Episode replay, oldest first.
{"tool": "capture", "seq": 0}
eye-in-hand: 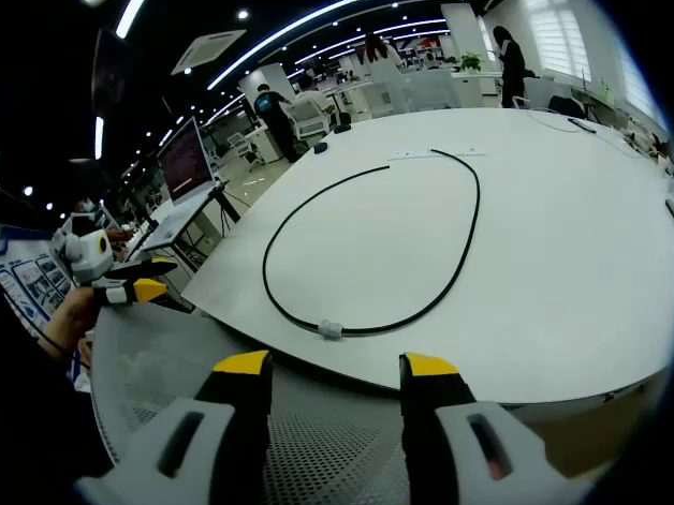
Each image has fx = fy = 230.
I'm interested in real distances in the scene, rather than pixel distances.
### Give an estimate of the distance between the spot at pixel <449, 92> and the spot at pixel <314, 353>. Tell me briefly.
About 1462 mm.

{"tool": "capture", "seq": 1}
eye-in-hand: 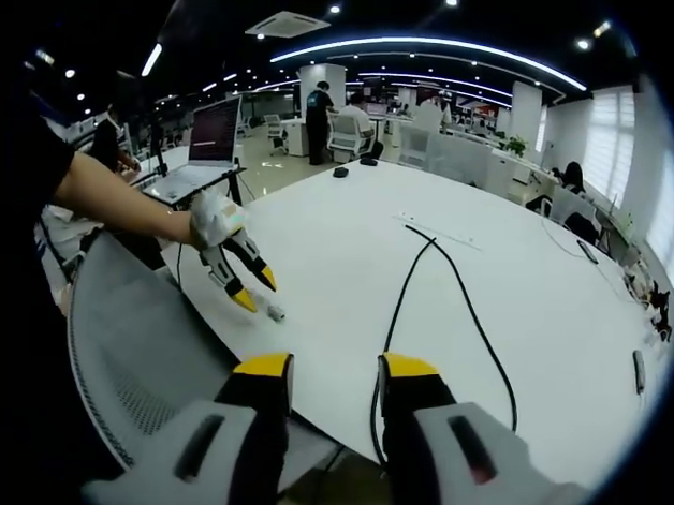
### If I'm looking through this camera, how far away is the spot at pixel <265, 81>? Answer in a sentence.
It's about 4642 mm away.

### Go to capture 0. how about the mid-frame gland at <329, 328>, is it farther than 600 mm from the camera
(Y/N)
N

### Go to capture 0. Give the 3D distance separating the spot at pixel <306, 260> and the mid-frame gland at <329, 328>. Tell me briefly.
Estimated: 171 mm.

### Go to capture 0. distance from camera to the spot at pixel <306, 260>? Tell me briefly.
Roughly 431 mm.

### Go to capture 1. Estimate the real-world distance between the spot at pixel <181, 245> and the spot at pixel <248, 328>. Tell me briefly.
Roughly 386 mm in a straight line.

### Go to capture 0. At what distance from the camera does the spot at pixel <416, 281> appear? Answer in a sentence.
It's about 306 mm away.

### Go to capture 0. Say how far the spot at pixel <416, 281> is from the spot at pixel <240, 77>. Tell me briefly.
Best guess: 6340 mm.

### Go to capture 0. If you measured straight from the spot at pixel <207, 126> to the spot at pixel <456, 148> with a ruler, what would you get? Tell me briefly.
~6359 mm

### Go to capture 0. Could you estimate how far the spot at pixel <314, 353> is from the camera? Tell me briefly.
Looks like 286 mm.

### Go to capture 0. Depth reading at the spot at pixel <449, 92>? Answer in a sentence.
I'd estimate 968 mm.

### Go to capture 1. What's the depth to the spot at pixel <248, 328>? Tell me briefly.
Somewhere near 358 mm.

